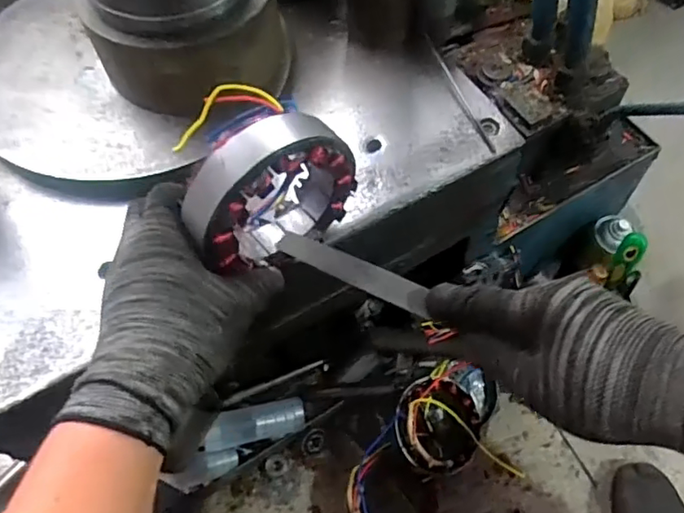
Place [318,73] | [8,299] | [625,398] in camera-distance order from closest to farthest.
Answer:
1. [625,398]
2. [8,299]
3. [318,73]

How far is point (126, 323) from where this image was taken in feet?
1.087

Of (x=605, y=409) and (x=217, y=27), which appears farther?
(x=217, y=27)

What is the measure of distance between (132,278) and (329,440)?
53.1 cm

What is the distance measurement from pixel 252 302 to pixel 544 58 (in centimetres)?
47.7

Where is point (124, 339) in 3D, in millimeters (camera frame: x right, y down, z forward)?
(-114, 44, 327)

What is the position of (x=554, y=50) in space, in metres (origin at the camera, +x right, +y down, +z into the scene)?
(0.248, -0.240, 0.646)

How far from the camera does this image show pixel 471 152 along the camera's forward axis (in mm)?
482

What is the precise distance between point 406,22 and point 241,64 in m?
0.170

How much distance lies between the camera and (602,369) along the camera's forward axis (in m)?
0.274

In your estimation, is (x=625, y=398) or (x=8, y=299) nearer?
(x=625, y=398)

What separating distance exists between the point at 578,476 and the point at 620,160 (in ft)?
1.403

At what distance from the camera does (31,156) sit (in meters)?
0.472

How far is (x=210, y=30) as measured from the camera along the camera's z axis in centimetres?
43.8

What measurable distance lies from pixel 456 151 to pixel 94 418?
1.085ft

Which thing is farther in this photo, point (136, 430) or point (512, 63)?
point (512, 63)

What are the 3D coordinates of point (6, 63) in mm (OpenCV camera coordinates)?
(-277, -162, 521)

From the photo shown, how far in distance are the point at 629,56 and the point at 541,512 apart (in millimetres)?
959

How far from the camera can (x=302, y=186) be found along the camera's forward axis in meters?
0.433

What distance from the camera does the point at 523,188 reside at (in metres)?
0.677

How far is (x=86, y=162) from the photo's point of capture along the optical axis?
0.465 m

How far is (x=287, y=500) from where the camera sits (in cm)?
76.8

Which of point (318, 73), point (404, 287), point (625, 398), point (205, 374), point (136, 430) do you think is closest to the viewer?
point (625, 398)
